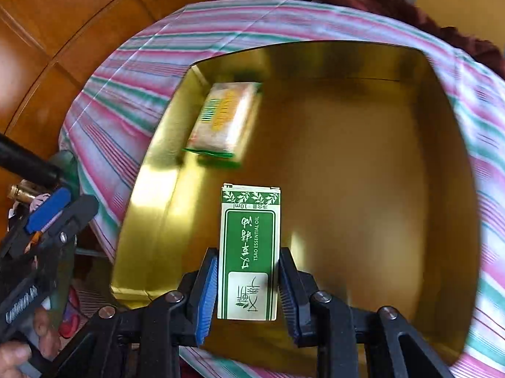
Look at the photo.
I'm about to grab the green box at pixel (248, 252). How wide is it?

0.029 metres

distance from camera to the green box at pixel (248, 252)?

0.105 metres

